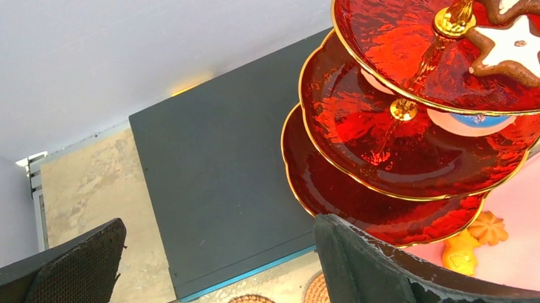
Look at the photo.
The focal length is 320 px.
Suppose the image is mirrored so that its top and bottom trade places. Is the star cookie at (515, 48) then on the left or right side? right
A horizontal line sweeps up the photo from the bottom edge. Which of the star cookie or the brown pastry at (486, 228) does it touch first? the brown pastry
Measuring x from the photo's centre, increasing to the left, is the brown pastry's horizontal error negative or positive? negative
Pulling the brown pastry toward the side edge of the photo it's closest to: left or right? right
Ignoring the half of the frame that the star cookie is missing from, which half remains to look at, right or left? right
